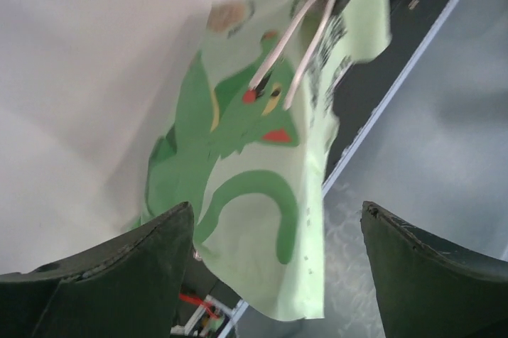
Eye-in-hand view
(1) Are the gripper and the light green printed bag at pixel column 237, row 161 aligned to within 3.6 centimetres? Write 1 for yes and 0 for no.
Solution: 1
(2) If we only count the gripper's forward direction, how far is the light green printed bag from the fingertips (centimetres)?
Solution: 4.0 centimetres.
